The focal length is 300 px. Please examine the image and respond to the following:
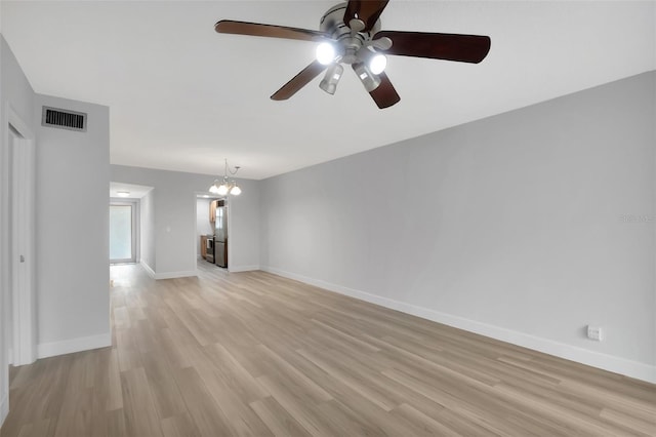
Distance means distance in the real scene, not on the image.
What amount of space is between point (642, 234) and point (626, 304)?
0.61 meters

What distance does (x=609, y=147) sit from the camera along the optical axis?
8.81 feet

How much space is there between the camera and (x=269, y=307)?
4.64 meters

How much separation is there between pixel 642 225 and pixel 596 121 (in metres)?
0.98

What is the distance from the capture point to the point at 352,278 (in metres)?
5.31

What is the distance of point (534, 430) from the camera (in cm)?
190

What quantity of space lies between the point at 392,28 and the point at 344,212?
3.74 metres

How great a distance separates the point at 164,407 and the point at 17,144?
8.65ft

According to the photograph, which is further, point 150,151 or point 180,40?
point 150,151

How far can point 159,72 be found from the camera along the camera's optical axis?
2428mm

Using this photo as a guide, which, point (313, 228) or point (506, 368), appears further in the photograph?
point (313, 228)

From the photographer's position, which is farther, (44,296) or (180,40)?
(44,296)

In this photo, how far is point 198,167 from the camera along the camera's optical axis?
6512mm

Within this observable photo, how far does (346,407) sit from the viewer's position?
2.13 metres

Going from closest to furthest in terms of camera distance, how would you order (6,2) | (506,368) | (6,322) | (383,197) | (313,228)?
(6,2) < (6,322) < (506,368) < (383,197) < (313,228)

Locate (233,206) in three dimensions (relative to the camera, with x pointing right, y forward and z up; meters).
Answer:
(-2.49, 7.93, 0.31)

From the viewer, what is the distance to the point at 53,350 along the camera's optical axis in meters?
2.92

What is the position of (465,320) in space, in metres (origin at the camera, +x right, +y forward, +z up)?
(1.66, 3.64, -1.23)

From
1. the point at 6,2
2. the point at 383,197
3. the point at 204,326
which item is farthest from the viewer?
the point at 383,197

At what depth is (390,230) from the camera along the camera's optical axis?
462 cm

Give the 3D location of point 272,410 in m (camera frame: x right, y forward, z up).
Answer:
(-0.39, 2.08, -1.33)

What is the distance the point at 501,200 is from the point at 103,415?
3.99 m

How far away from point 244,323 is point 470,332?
279 cm
